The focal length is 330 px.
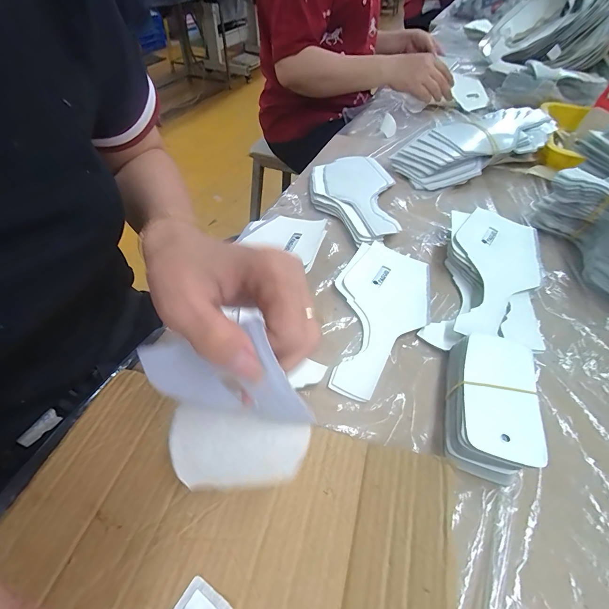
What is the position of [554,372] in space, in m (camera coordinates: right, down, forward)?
(0.234, 0.063, 0.311)

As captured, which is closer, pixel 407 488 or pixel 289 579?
pixel 289 579

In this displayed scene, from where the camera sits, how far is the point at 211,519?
223 mm

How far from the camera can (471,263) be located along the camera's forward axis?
1.203 ft

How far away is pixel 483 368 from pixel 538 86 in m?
0.604

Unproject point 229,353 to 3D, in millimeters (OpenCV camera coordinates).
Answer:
(-34, 22, 151)

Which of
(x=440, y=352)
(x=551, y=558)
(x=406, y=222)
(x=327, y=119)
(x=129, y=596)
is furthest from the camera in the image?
(x=327, y=119)

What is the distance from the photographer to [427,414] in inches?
11.05

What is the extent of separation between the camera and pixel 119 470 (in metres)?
0.240

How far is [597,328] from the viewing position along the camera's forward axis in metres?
0.328

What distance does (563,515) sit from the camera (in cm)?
23.5

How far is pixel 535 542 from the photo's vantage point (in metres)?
0.224

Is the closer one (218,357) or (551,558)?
(218,357)

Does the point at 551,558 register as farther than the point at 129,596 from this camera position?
Yes

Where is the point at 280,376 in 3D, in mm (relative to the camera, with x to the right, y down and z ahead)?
(-12, 36, 168)

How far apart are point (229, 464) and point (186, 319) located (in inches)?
4.18

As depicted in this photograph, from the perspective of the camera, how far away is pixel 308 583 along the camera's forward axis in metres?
0.205

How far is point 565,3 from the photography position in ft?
2.764

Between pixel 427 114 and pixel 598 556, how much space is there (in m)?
0.725

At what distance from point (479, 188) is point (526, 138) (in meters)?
0.100

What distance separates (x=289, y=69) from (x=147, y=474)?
2.610 feet

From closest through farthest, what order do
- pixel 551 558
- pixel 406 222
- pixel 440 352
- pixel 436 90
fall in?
pixel 551 558, pixel 440 352, pixel 406 222, pixel 436 90

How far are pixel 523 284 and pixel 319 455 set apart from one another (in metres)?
0.270
